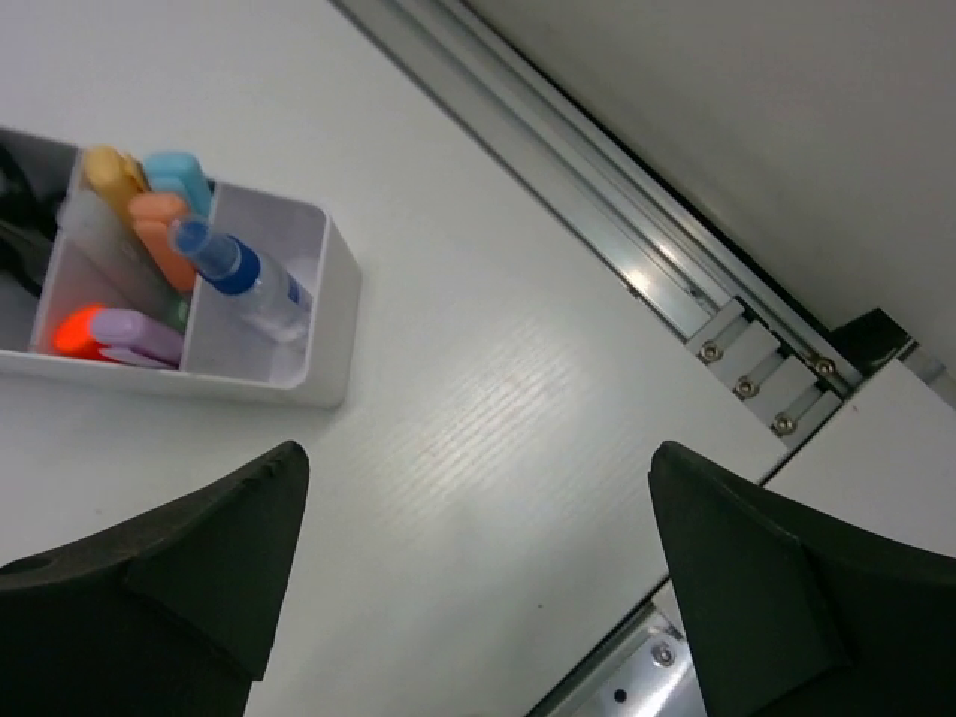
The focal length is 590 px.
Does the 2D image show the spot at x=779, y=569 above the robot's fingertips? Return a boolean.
false
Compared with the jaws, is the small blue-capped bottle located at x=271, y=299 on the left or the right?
left
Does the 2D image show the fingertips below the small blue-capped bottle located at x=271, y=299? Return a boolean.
true
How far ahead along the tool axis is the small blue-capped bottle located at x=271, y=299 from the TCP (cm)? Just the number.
11.8
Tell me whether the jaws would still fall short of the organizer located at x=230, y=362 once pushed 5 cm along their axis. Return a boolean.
true
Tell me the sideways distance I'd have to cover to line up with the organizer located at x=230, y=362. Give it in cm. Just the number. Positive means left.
12.3
